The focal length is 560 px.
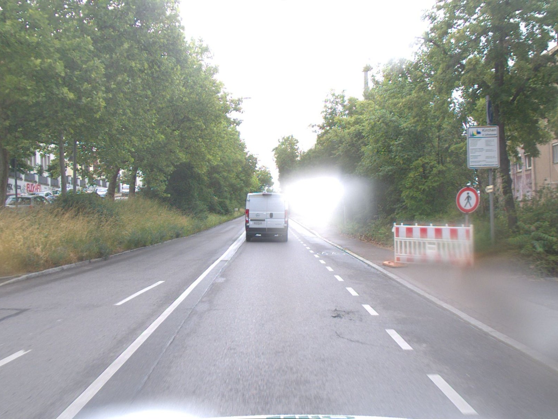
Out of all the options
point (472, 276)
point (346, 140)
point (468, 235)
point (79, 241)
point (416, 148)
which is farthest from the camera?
point (346, 140)

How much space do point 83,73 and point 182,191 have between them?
105ft

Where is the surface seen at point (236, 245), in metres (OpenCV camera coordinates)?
(-1.70, 1.39, 22.63)

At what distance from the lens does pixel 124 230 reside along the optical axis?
22.5m

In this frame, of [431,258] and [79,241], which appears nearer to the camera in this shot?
[431,258]

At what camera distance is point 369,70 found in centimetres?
1497

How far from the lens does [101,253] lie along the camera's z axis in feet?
58.5

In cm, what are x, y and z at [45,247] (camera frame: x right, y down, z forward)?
(-613, 95, 1481)

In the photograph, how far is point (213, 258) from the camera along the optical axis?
17.0m

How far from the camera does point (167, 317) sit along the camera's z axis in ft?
26.2

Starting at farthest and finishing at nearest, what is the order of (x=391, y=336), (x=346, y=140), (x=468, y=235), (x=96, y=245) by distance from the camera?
(x=346, y=140)
(x=96, y=245)
(x=468, y=235)
(x=391, y=336)

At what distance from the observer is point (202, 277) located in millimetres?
12486

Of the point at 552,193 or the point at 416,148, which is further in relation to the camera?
the point at 416,148

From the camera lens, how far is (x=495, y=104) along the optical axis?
46.6 ft

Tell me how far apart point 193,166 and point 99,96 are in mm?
33203

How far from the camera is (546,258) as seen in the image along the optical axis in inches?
510

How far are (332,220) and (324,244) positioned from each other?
1768 centimetres

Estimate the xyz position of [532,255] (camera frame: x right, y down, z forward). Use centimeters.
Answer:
(591, 102, 1309)

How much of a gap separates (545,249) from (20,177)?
5103 cm

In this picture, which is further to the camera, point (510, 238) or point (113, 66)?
point (113, 66)

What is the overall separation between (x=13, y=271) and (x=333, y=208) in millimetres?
38177

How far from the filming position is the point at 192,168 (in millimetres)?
48649

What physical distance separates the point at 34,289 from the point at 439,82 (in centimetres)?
1104
